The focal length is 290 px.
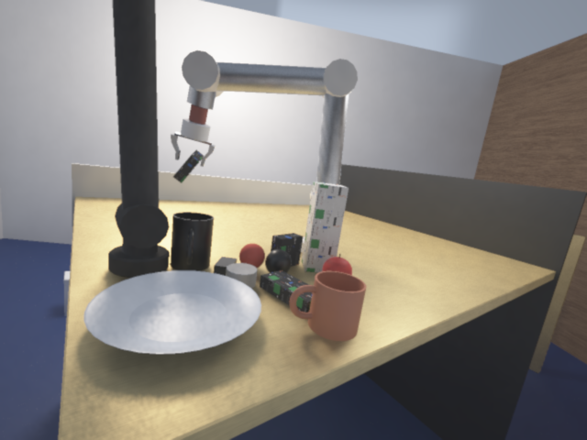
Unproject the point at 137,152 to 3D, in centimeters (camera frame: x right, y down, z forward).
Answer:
(-26.5, -11.4, 48.4)

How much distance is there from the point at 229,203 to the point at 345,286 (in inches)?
42.14

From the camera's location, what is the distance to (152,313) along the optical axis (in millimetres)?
404

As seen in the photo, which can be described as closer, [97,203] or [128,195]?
[128,195]

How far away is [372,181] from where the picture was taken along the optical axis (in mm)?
1608

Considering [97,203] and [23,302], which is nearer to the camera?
[97,203]

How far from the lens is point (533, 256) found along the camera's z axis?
40.93 inches

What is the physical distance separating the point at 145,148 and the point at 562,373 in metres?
2.781

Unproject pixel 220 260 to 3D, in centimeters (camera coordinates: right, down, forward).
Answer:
(-15.1, 8.4, 59.1)

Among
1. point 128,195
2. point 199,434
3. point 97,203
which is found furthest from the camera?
point 97,203

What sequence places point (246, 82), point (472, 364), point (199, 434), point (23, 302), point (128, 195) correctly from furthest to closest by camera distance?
point (23, 302), point (472, 364), point (246, 82), point (128, 195), point (199, 434)

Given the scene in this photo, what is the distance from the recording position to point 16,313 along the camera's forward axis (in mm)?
1759

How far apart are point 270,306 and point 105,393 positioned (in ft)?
0.820

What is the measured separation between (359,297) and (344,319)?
0.122 feet

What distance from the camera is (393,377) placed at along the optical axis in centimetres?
150.8

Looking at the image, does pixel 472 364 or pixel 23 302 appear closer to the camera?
pixel 472 364

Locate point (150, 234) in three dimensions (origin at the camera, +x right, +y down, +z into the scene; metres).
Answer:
(-0.257, 0.026, 0.514)

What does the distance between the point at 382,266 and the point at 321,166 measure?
31.9cm

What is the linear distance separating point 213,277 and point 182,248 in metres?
0.098

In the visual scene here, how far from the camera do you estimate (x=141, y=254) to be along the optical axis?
526 mm

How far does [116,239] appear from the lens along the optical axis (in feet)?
2.285

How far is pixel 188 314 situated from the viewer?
0.415 m

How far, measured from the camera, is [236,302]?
45.5cm
